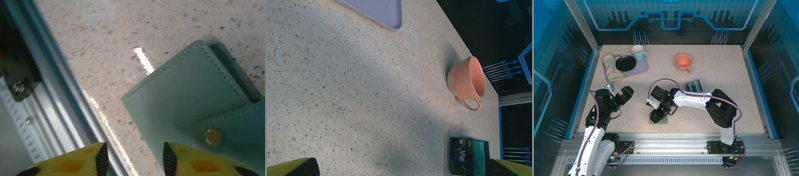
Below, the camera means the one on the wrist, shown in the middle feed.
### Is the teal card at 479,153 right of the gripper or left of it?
Hmm, right.

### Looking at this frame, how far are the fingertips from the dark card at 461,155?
Close to 384 mm.

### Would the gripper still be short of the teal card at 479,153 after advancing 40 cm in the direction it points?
Nope

